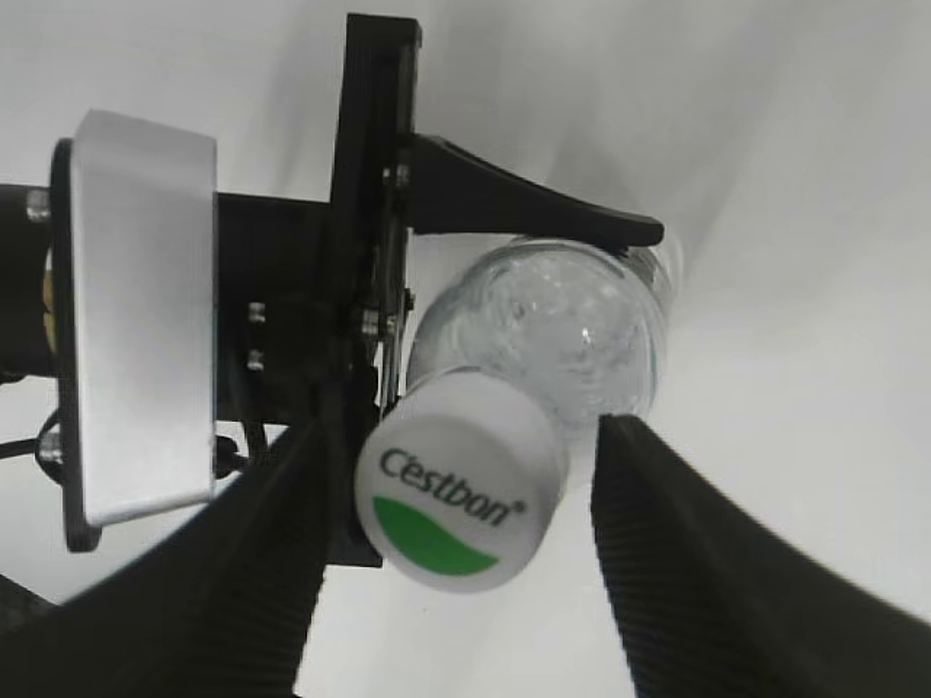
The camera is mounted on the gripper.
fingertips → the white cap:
0.5 cm
